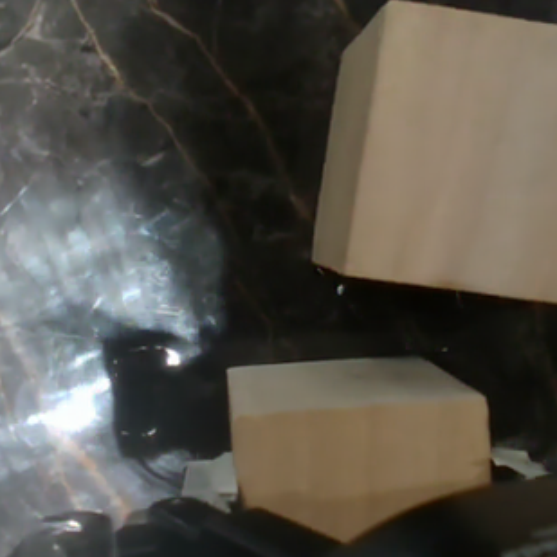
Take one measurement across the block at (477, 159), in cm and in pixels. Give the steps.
Actual size ≈ 5.9 cm
Opposite edges: (458, 288), (499, 17)
Size in the image = √((499 − 458)² + (288 − 17)²) = 274 px
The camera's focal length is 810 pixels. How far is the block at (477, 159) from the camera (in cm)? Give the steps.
Distance = focal length × actual size ÷ size in the image = 810 × 5.9 ÷ 274 = 17.4 cm
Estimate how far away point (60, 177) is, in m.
0.234
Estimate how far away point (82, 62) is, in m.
0.232
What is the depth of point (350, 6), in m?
0.233
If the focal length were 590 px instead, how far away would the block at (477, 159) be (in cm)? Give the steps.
Distance = focal length × actual size ÷ size in the image = 590 × 5.9 ÷ 274 = 12.7 cm
